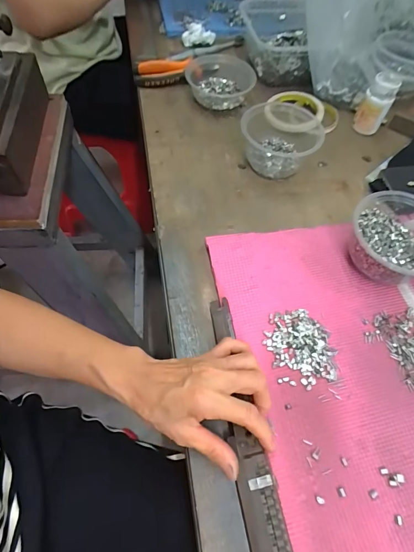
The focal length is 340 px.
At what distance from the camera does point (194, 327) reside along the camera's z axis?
37.9cm

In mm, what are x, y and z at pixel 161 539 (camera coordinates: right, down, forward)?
(-55, 316, 411)

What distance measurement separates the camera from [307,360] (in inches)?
13.91

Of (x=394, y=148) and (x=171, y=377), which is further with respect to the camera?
(x=394, y=148)

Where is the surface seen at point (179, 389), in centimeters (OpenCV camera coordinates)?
(-2.4, 9.7, 29.0)

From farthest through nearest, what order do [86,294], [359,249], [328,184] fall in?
[86,294] → [328,184] → [359,249]

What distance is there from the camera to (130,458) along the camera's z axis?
1.449 ft

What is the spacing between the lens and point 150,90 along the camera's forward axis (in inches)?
22.58

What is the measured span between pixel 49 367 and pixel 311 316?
276 mm

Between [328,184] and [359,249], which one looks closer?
[359,249]

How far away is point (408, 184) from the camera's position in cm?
48.7

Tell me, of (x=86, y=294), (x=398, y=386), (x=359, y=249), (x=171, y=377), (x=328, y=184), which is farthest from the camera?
(x=86, y=294)

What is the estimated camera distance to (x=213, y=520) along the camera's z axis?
0.292 meters

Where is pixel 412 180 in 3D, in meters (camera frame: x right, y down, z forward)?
(0.294, -0.137, 0.489)

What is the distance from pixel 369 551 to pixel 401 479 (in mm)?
64

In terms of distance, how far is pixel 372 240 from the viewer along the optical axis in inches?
14.76

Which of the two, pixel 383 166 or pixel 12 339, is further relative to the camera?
pixel 383 166

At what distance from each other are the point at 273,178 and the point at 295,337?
24.4 centimetres

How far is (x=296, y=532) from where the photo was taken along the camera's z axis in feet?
0.928

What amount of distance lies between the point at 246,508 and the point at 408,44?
2.471 ft

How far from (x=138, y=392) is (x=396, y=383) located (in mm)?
259

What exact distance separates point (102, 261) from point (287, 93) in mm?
789

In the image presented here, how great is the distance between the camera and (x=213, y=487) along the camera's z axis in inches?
11.92
